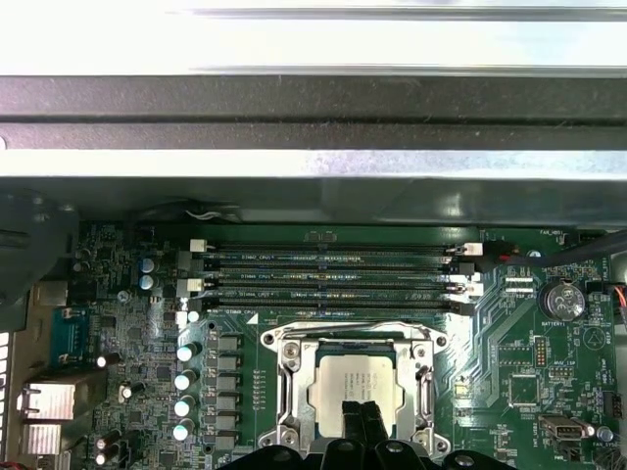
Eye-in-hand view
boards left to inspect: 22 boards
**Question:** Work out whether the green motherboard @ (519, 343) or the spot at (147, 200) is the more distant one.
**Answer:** The green motherboard @ (519, 343).

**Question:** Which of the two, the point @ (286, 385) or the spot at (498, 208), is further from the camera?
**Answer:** The point @ (286, 385).

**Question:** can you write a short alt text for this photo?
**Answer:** a robot gripper reaches over the inside of an open computer.

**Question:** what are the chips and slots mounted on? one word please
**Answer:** motherboard

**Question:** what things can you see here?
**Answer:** a green circuit board with a cpu in its socket, memory slots, a coin battery, capacitors, ports, some cables and a black gripper.

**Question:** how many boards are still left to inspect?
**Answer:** 22 boards

